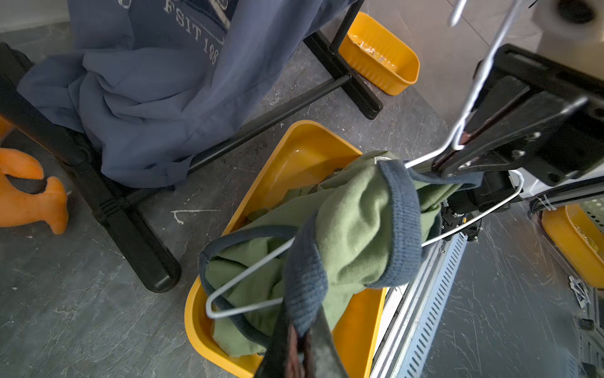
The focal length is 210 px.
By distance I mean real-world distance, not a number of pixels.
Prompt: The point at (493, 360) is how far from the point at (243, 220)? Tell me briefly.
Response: Around 22.3 in.

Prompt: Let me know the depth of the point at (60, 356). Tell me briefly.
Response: It's 9.1 in away.

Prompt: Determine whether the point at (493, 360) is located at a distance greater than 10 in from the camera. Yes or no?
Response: Yes

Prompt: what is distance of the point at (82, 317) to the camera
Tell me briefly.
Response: Estimated at 9.8 in.

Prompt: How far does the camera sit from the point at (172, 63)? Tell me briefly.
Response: 10.8 in or so.

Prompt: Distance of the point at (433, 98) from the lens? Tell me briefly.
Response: I'd estimate 29.1 in.

